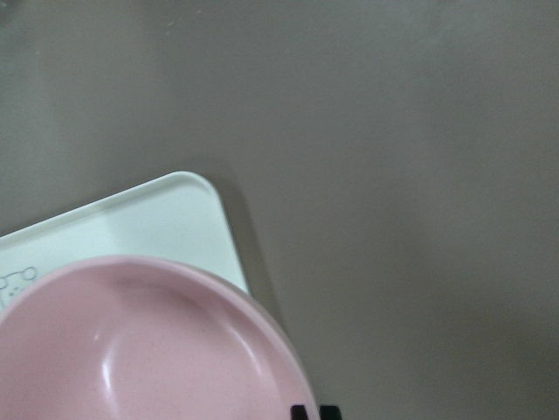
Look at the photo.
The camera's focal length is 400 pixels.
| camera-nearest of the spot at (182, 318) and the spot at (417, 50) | The spot at (182, 318). |
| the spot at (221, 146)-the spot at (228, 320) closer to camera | The spot at (228, 320). |
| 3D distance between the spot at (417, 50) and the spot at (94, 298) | 25.4 centimeters. |
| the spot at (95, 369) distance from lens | 19.1 centimeters. |
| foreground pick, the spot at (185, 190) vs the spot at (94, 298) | The spot at (94, 298). |
